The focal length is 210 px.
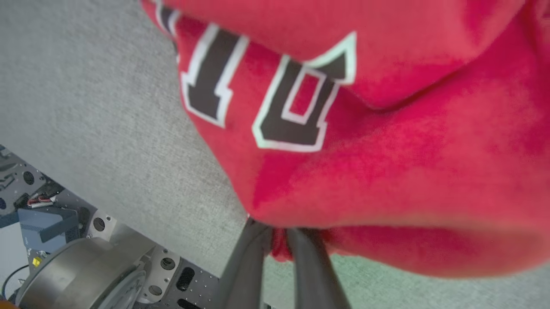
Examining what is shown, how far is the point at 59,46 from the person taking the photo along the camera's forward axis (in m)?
0.110

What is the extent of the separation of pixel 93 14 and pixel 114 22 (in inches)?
0.51

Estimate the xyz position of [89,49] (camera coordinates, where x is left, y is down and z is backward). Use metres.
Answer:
(0.100, -0.065, -0.108)

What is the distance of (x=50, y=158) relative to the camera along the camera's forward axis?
0.139 meters

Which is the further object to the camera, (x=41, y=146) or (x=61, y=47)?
(x=41, y=146)

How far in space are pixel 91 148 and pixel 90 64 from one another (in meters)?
0.050

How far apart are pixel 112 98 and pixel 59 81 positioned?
0.038 metres

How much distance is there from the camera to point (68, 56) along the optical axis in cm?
11.1

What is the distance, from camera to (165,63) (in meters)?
0.105

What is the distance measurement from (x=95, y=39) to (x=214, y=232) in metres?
0.125

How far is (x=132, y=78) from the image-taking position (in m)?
0.110

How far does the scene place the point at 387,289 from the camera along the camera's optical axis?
0.128m

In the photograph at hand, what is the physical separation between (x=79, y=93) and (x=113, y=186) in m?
0.059

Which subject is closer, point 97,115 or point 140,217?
point 97,115

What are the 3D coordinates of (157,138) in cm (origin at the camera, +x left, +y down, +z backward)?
(6.7, -1.9, -12.0)

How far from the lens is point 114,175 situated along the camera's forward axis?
13.4cm

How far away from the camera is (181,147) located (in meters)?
0.119

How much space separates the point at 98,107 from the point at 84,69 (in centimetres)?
2.1

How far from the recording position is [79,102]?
0.395 ft

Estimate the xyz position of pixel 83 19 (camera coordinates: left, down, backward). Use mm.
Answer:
(100, -79, -103)
